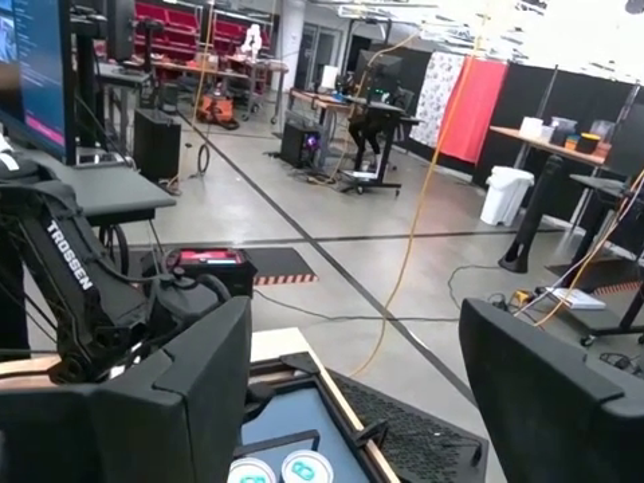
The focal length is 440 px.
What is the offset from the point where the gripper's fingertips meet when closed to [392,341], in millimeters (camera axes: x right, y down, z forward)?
(398, 561, 2416)

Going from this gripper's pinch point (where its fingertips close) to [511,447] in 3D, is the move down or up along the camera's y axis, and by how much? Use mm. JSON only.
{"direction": "down", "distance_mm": 20}

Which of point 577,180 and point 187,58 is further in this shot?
point 187,58

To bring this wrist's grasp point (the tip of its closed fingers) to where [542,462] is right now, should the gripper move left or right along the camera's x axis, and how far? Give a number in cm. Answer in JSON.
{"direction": "right", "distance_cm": 2.6}

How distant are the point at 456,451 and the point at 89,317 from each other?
92.3 centimetres

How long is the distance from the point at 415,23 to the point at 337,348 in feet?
15.50

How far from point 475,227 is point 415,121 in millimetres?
1481

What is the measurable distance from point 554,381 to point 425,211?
16.403 ft

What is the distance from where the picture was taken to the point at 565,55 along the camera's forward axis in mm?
4972

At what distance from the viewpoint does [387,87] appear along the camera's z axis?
16.553ft

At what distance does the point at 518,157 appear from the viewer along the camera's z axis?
538.8cm

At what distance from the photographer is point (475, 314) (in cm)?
9.8

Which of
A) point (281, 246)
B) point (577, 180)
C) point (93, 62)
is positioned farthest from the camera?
point (281, 246)

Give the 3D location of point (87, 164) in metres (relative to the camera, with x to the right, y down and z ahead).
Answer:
(-0.666, -0.219, 1.238)

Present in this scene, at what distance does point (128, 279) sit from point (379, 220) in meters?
3.90

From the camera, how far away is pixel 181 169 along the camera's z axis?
4586mm

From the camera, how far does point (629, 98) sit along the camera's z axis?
455.6 cm

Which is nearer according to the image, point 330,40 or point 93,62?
point 93,62

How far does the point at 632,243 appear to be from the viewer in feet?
14.41

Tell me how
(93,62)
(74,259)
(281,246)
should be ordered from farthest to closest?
1. (281,246)
2. (93,62)
3. (74,259)

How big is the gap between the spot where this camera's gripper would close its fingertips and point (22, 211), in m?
0.56

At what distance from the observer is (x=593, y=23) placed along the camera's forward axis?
4.73 m

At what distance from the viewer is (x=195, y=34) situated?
569.0cm

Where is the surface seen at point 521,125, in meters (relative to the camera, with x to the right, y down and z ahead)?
(2.511, -1.462, 5.460)

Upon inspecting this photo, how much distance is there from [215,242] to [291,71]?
3.67 m

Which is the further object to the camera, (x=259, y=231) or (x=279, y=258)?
(x=259, y=231)

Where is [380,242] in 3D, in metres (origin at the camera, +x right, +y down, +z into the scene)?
(0.518, 0.006, 3.866)
